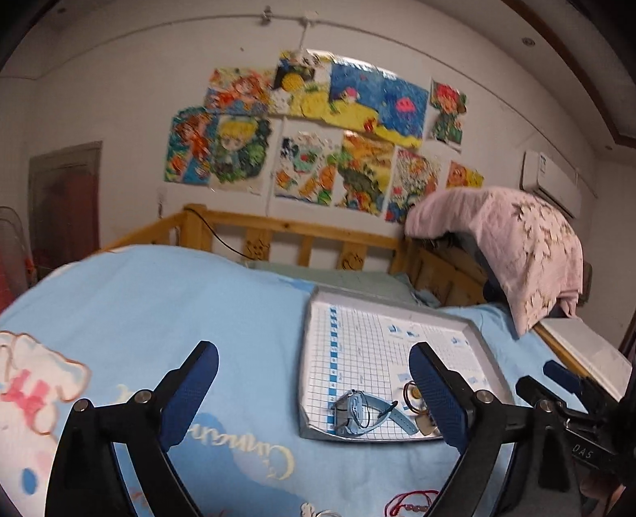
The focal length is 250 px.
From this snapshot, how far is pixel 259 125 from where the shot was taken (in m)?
0.997

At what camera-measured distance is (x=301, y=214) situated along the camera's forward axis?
3.786 ft

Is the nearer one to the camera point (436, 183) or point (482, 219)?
point (482, 219)

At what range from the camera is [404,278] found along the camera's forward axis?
1.193m

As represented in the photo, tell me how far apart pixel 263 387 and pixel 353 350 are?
0.146 metres

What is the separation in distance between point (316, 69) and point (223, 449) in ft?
4.286

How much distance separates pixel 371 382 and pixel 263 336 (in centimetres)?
15.7

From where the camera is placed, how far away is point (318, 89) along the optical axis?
3.159 feet

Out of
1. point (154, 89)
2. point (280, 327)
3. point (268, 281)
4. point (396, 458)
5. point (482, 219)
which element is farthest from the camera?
point (154, 89)

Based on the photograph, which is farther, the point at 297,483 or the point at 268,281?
the point at 268,281

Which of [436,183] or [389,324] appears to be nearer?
[389,324]

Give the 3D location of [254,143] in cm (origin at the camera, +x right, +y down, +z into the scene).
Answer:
(-28.1, -52.1, 102.2)

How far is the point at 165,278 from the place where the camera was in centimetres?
30.9

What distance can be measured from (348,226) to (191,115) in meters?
0.943

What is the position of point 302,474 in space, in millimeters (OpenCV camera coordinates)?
(-14, 213, 181)

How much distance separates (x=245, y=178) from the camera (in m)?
1.069

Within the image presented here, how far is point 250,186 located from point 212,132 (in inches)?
12.87

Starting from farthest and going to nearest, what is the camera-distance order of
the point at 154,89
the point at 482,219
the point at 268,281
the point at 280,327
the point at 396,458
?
the point at 154,89
the point at 482,219
the point at 268,281
the point at 280,327
the point at 396,458

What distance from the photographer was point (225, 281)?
13.55 inches

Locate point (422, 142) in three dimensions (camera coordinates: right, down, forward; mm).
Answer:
(519, -587, 1088)

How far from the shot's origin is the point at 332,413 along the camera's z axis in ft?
0.821

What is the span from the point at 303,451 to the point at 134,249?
1.304 feet

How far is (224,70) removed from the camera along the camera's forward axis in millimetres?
878
